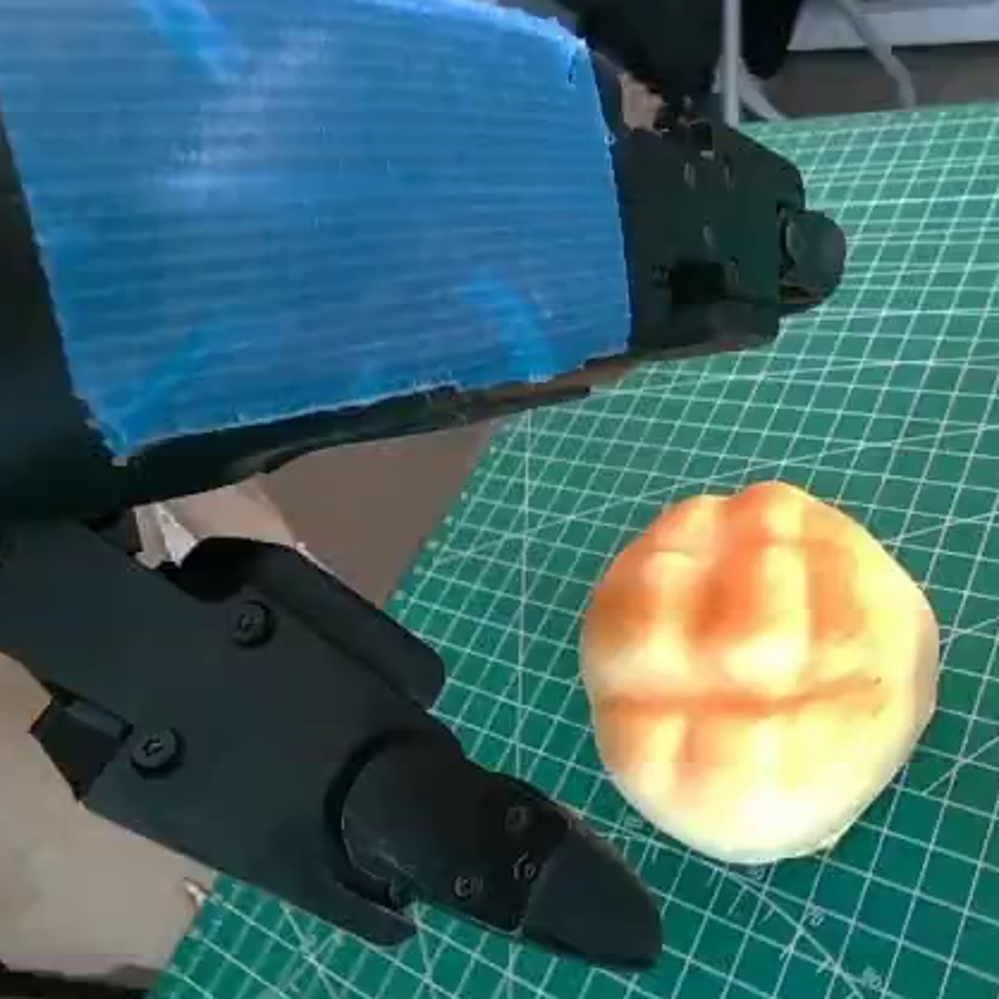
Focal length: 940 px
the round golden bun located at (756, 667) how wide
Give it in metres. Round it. 0.07 m
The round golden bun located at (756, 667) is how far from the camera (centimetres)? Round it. 18 cm
